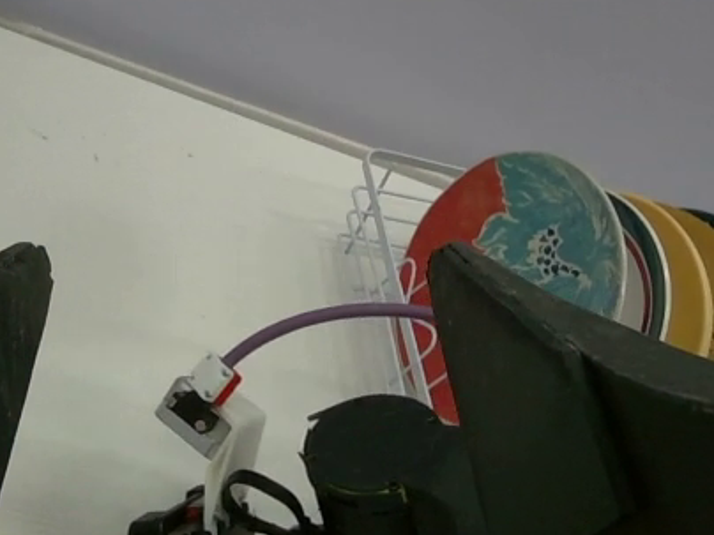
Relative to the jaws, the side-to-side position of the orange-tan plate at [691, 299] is 12 inches right.
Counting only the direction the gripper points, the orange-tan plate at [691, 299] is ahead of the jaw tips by 6 inches.
